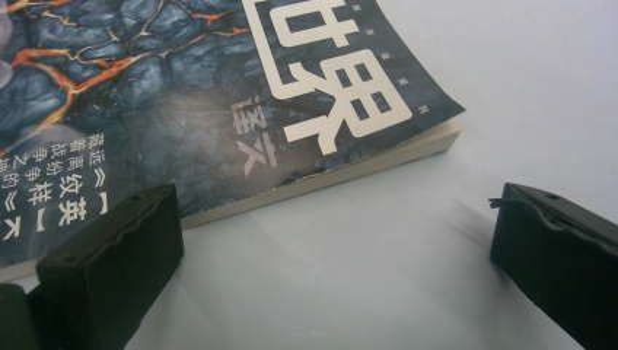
<question>Check whether the distance from the camera to pixel column 161, row 305 exceeds 18 centimeters.</question>
<answer>no</answer>
<question>Where in the image can you see the magazine? Not visible? Then just say 'absent'.</question>
<answer>column 219, row 94</answer>
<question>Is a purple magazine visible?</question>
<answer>no</answer>
